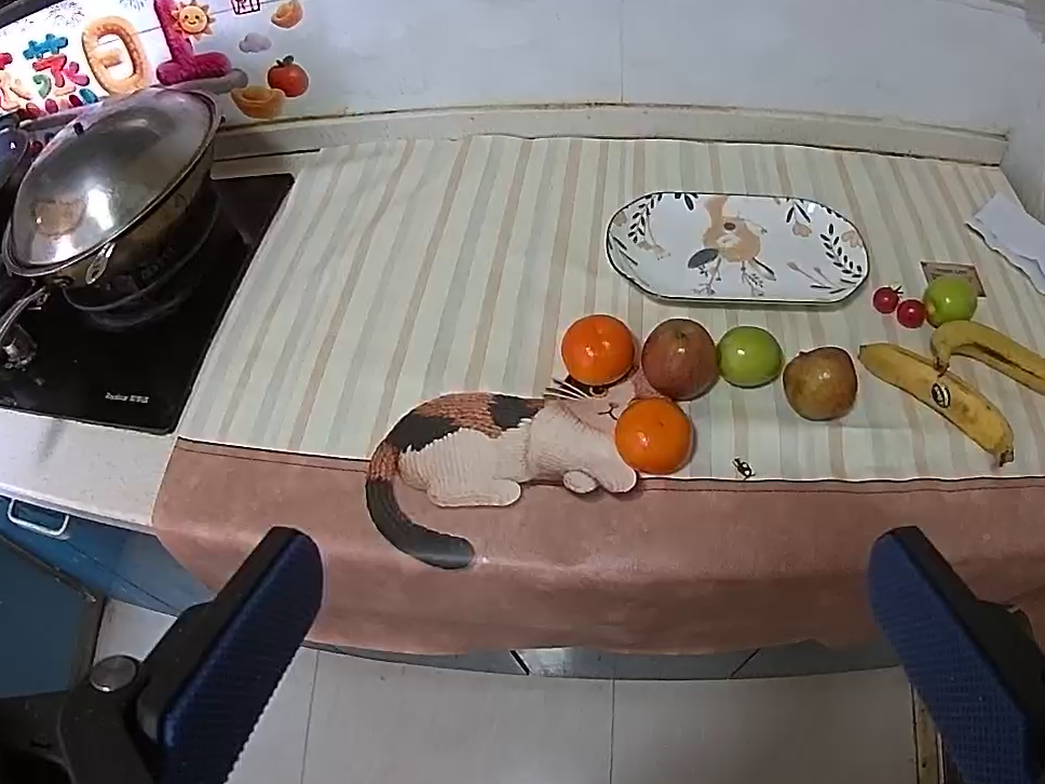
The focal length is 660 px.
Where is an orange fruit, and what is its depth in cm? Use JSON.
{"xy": [651, 434], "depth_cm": 52.2}
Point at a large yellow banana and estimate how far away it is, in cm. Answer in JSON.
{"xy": [897, 366], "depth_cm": 57.9}
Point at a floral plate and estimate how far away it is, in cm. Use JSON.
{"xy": [771, 249], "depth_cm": 69.6}
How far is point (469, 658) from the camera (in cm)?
102.6
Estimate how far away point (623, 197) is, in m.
0.763
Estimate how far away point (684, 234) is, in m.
0.711
